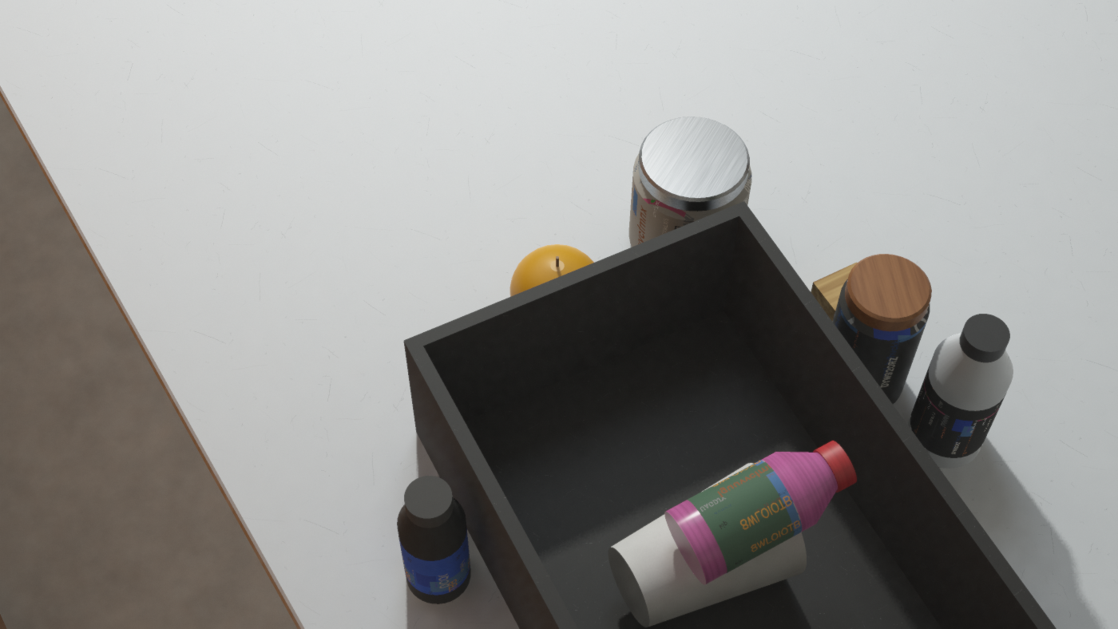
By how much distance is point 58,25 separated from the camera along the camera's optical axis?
1.355 meters

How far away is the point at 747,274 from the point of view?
1118 millimetres

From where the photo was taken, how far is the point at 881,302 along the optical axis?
3.435ft

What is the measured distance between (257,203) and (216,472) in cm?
24.3

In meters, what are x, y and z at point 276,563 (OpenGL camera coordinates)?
(-0.193, -0.170, -1.070)

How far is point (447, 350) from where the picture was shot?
104.7cm

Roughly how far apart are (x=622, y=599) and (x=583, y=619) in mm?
30

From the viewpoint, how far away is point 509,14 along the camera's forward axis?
1366mm

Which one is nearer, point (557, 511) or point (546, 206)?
point (557, 511)

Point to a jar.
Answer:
(885, 317)

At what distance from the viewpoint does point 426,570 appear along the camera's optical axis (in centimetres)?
101.1

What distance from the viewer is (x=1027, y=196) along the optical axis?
1.255 meters

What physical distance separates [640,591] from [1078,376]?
0.394m

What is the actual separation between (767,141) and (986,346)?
334 millimetres

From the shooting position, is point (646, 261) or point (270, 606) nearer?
point (646, 261)

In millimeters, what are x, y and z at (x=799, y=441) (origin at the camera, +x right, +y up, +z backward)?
(172, -91, -1123)

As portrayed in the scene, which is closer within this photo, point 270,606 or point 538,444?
point 538,444

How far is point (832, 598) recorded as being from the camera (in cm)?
105.5
